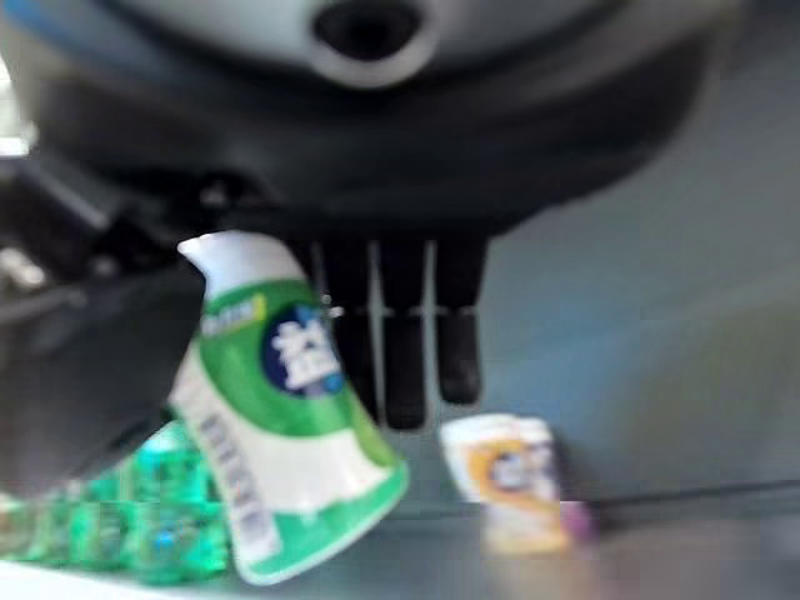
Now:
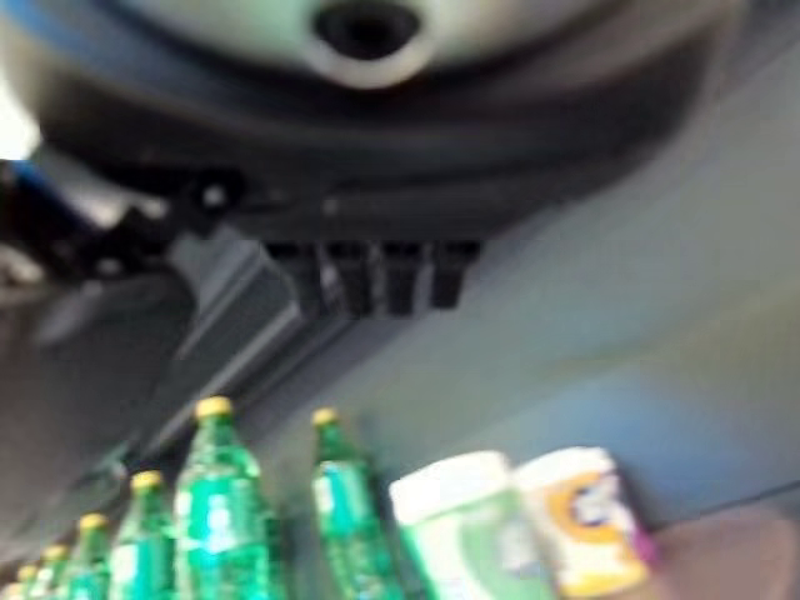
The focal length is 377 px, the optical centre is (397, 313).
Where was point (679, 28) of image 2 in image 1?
on the gripper
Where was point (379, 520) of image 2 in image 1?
hidden
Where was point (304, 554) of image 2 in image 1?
hidden
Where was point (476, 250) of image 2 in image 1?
on the gripper
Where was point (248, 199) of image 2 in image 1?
on the gripper
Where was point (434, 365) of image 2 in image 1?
hidden
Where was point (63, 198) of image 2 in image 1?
on the gripper
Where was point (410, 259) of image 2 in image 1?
on the gripper
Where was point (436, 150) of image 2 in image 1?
on the gripper
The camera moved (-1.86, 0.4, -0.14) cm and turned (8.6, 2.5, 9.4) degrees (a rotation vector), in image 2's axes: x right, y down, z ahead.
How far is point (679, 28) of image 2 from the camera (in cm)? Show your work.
Match in image 1: it moves with the camera, so can't triangulate
Estimated depth: about 4.0 cm
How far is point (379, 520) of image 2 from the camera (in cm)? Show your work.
Match in image 1: hidden, so can't triangulate
Estimated depth: about 42.9 cm
